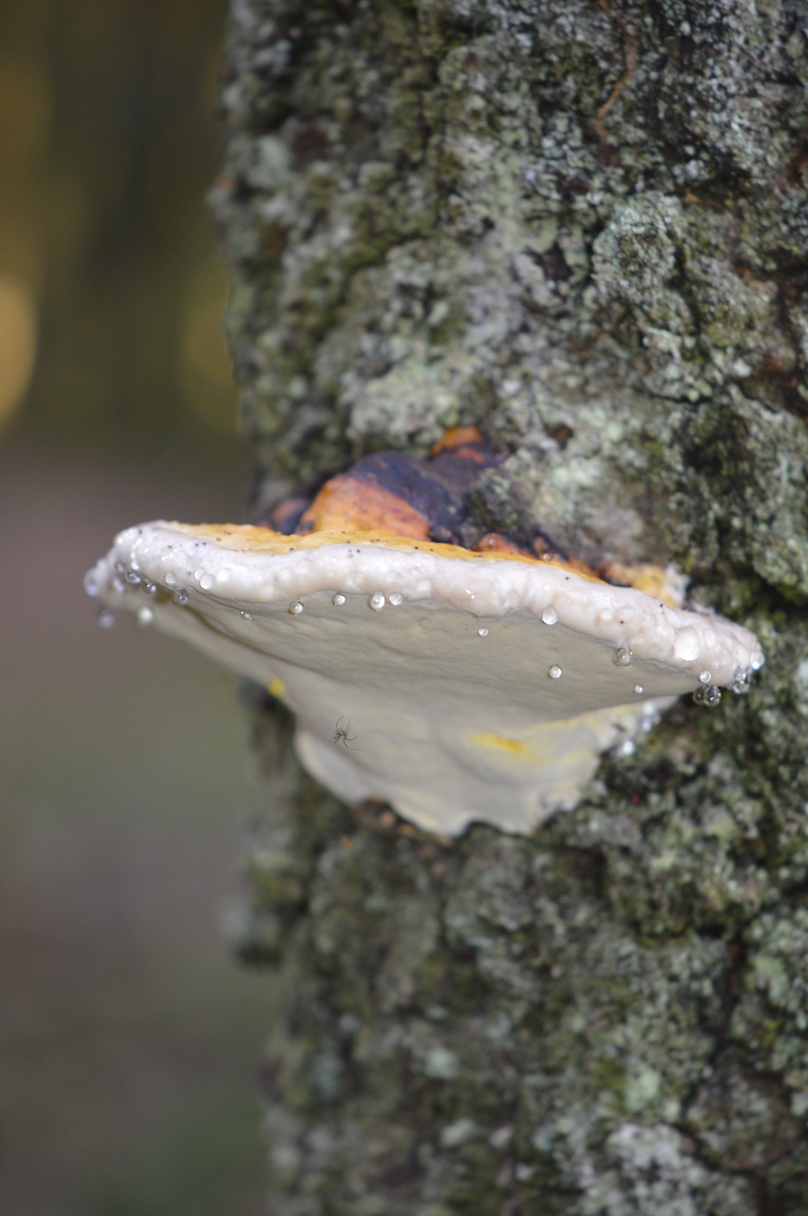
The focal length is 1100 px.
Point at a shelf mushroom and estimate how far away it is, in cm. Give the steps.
Location: (430, 656)
Edges: (85, 584), (746, 686)
Size in pixels = sqrt((746 - 85)^2 + (686 - 584)^2) = 669 px
True size: about 13.5 cm
Distance = focal length * true size / size in pixels = 1100 * 13.5 / 669 = 22.2 cm
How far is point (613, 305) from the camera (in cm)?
26.3
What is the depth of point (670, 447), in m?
0.267
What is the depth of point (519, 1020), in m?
0.299
